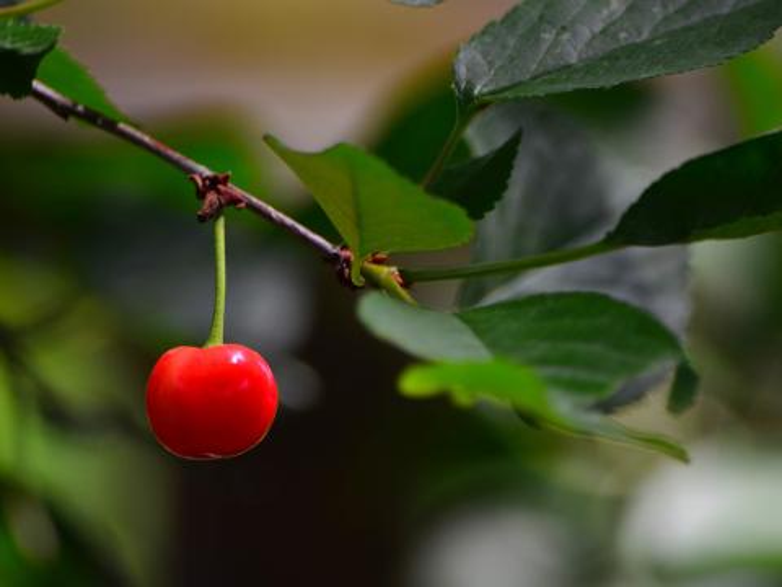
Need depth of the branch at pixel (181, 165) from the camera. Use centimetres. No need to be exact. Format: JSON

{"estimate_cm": 30}

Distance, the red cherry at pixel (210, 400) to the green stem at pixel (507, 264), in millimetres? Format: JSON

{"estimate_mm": 51}

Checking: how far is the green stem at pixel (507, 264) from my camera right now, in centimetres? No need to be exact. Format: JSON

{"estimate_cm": 29}

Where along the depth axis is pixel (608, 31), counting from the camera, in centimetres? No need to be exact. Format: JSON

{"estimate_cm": 29}

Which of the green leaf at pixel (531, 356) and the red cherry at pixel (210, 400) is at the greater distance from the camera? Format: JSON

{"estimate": "red cherry"}

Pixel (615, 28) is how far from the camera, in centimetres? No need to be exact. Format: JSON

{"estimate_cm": 29}

